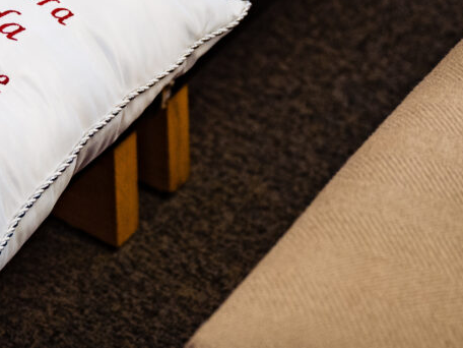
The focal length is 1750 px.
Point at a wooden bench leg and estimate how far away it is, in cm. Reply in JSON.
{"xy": [105, 193], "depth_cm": 137.7}
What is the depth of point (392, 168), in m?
1.102
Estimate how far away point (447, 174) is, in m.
1.091
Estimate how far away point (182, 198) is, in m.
1.473
